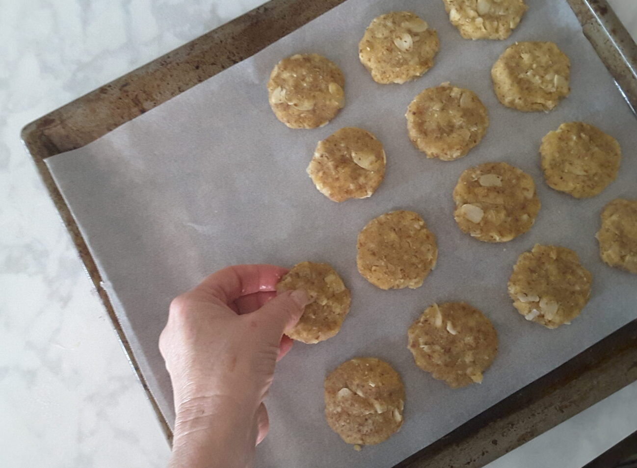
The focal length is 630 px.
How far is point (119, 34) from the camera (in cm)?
48.0
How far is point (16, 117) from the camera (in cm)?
48.3
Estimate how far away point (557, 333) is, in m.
0.42
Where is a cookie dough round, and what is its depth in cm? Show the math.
Location: (453, 343)
Opposite edges: (412, 324), (492, 361)
Size in the image = sqrt((492 - 412)^2 + (361 - 324)^2) = 88 px
True size: about 5.9 cm
Distance = focal length * true size / size in the image = 630 * 5.9 / 88 = 42.2 cm
